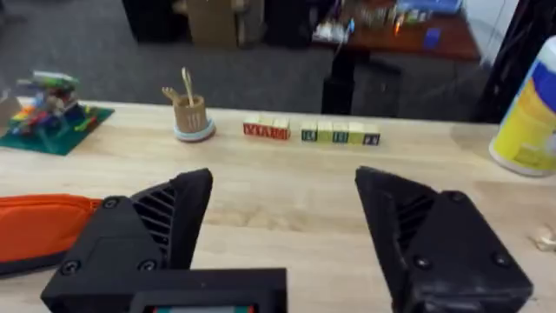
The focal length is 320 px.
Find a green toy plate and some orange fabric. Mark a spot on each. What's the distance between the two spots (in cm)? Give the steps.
Green toy plate: pixel (62, 143), depth ~ 61.8 cm
Orange fabric: pixel (43, 218), depth ~ 39.0 cm
Offset in the image plane ~ 16.7 cm
Depth offset = 61.8 - 39.0 = 22.8 cm
Total distance = sqrt(offset in the image plane**2 + depth offset**2) = sqrt(16.7**2 + 22.8**2) = 28.3 cm
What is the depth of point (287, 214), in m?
0.49
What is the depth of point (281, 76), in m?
2.72
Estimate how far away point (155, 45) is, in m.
3.27
